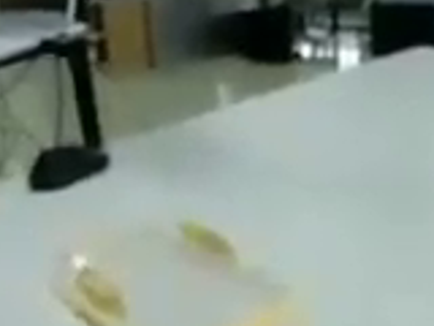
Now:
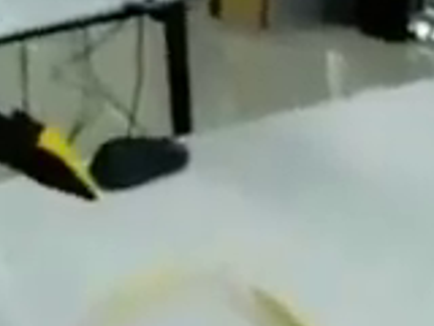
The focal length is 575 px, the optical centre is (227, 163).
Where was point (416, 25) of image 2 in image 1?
[300, 46]
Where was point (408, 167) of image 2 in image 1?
[291, 142]
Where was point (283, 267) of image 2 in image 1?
[199, 217]
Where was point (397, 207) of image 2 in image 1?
[284, 169]
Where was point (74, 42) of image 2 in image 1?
out of view
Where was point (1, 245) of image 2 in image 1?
out of view
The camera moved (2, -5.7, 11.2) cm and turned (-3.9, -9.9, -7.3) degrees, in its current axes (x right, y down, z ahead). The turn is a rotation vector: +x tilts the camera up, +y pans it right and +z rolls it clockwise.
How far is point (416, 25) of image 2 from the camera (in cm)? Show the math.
In image 1: (300, 46)
Lens distortion: too large to triangulate
Depth ~ 477.0 cm
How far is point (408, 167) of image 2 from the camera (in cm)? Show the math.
In image 1: (291, 142)
Lens distortion: too large to triangulate
Depth ~ 54.5 cm
